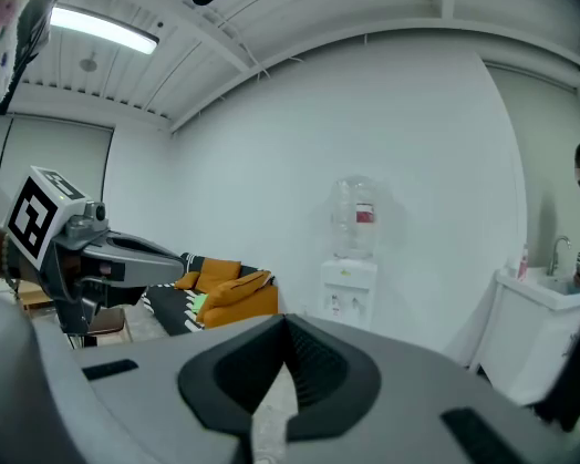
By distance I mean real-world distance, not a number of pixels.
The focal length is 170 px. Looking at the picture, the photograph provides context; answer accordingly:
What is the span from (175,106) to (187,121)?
1.153 ft

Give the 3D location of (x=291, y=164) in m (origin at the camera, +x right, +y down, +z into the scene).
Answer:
(0.016, -0.560, 1.331)

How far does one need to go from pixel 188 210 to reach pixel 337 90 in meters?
2.29

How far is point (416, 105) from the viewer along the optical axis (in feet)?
2.73

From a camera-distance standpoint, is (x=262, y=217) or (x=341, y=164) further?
(x=262, y=217)

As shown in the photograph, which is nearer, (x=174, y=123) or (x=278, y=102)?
(x=278, y=102)

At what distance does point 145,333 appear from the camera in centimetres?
114.7

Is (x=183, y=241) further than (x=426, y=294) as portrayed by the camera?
Yes

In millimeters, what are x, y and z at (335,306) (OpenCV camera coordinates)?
(263, 421, 890)

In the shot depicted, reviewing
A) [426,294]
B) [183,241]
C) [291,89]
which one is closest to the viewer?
[426,294]

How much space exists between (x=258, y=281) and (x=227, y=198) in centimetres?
100.0

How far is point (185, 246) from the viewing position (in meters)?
2.20

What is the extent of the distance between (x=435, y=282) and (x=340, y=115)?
4.379ft

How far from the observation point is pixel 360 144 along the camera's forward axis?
1.05 metres

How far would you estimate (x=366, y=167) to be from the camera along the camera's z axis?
1.04 metres

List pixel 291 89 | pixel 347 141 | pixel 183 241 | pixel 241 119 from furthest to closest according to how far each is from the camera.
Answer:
1. pixel 183 241
2. pixel 241 119
3. pixel 291 89
4. pixel 347 141

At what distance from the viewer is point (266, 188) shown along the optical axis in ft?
4.79

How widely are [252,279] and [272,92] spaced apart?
1.81 meters

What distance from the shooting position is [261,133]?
4.910ft

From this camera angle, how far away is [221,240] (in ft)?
5.78

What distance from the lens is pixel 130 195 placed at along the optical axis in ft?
6.30

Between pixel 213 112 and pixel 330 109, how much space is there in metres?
1.80

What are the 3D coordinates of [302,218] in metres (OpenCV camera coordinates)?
(0.099, -0.103, 1.283)
